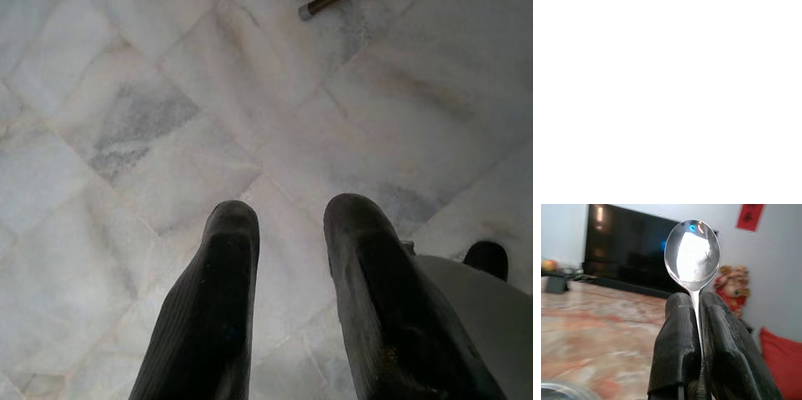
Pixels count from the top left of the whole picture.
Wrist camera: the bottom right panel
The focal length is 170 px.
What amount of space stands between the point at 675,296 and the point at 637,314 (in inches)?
20.86

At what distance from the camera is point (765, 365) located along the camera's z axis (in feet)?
0.20

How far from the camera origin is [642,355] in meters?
0.38

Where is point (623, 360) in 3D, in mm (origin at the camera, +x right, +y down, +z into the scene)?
(-102, 131, 346)

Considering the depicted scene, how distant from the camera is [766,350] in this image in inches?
33.87

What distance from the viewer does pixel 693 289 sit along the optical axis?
4.41 inches

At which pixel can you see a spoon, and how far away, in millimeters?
[692,251], 118 millimeters

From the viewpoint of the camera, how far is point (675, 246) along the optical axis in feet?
0.39

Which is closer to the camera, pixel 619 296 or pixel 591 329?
pixel 591 329

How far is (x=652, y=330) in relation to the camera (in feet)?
1.66

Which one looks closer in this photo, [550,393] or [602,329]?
[550,393]

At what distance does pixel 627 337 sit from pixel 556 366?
0.17 meters

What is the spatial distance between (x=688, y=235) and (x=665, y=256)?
0.02 m

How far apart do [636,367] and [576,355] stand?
125mm

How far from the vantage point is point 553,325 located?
0.42 metres

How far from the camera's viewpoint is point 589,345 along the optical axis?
371 millimetres

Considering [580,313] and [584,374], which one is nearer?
[584,374]

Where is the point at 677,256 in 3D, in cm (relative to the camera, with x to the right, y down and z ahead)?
(0.5, -3.1, 11.9)
